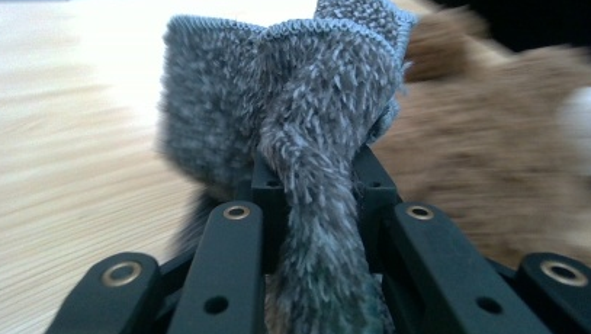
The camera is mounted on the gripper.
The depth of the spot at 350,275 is 6.7 cm.
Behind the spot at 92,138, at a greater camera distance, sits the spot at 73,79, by 3.6 cm.
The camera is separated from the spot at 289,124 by 9.0 cm.
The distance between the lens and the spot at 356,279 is 6.7 cm.
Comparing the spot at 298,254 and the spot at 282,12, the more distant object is the spot at 282,12.
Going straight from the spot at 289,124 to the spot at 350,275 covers 4.4 cm.
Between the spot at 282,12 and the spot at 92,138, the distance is 31.6 cm.
